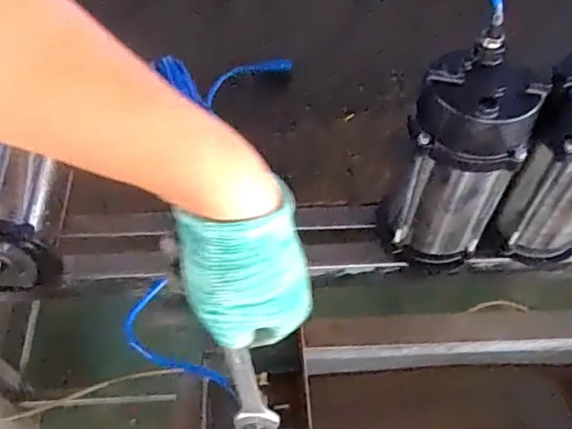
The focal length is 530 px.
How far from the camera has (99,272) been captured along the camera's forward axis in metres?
0.678

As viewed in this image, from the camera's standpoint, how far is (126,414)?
1.283 meters

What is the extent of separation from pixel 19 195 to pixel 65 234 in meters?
0.129

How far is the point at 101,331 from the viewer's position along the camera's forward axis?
1.337m

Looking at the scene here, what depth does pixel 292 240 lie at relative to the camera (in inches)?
11.91

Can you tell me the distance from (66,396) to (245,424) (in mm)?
858

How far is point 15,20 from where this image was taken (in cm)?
23.2

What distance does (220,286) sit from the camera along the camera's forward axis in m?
0.290

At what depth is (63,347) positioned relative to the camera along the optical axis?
1.337m

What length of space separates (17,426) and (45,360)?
16.7cm

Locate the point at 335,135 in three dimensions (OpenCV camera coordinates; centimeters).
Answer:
(7.7, -12.2, 83.6)

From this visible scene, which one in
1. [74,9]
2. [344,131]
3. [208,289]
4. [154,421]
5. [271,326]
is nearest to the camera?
[74,9]

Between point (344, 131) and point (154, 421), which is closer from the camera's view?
point (344, 131)

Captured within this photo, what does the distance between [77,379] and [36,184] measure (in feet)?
3.066

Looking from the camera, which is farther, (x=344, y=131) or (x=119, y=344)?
(x=119, y=344)

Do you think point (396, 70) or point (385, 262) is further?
point (396, 70)

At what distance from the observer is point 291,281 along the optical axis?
0.307m

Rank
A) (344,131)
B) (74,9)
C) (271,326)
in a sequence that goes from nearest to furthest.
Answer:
(74,9) < (271,326) < (344,131)

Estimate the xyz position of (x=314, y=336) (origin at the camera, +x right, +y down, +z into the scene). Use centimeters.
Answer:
(3.5, 15.0, 64.6)

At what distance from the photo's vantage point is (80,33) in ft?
0.825

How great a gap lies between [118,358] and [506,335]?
3.403 feet

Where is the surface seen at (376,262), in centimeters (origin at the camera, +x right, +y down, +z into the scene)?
(11.9, 6.4, 70.7)

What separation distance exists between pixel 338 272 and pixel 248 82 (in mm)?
376
